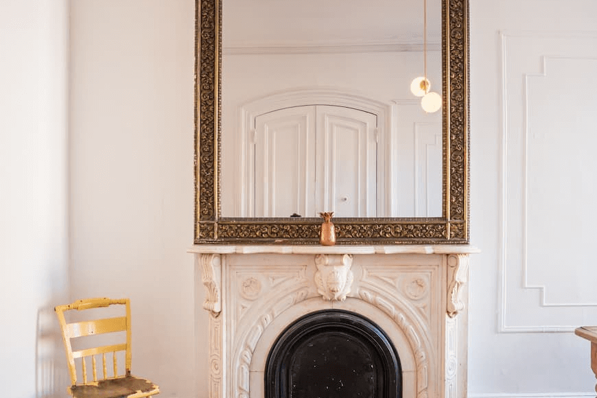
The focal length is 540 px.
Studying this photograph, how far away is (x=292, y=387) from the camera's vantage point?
3379 mm

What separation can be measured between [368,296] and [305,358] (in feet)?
1.83

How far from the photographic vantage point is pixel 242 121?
3.49 m

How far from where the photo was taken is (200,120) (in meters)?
3.50

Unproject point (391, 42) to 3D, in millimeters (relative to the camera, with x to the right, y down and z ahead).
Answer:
(592, -978, 3439)

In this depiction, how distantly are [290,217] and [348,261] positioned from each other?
0.46 m

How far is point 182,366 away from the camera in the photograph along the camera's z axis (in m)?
3.75

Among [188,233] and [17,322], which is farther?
[188,233]

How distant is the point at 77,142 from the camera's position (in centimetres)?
385

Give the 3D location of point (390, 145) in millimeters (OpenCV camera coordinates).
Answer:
(579, -330, 3391)

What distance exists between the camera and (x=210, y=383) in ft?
11.4

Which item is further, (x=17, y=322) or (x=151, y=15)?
(x=151, y=15)

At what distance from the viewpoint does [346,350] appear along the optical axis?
3368mm

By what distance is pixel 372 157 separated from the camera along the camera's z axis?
3357 mm

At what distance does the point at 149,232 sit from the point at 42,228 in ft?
2.08

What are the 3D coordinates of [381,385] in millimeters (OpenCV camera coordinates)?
(524, 1180, 3344)

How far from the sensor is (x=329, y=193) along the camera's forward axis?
3.38m

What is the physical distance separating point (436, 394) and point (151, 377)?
1.91 meters

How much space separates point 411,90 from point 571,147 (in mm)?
1255

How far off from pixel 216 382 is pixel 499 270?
2.02 m
